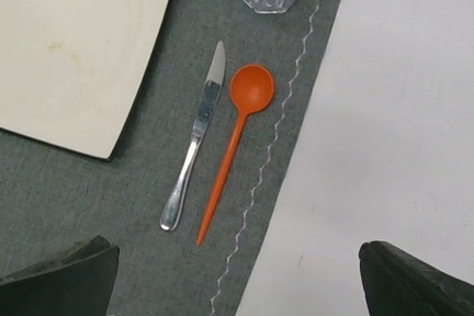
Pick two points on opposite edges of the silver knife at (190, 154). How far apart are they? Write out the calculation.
Real span ≈ 18.0 cm
Edges: (166, 230), (224, 50)
Span in the image = √((224 - 166)² + (230 - 50)²) = 189 px
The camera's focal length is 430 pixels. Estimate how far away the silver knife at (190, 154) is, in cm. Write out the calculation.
Distance from the camera = focal length · real span / span in the image = 430 · 18.0 / 189 = 41.0 cm
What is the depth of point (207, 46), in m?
0.411
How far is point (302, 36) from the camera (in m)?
0.418
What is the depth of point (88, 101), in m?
0.390
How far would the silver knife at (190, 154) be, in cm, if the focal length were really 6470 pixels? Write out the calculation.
Distance from the camera = focal length · real span / span in the image = 6470 · 18.0 / 189 = 616.2 cm
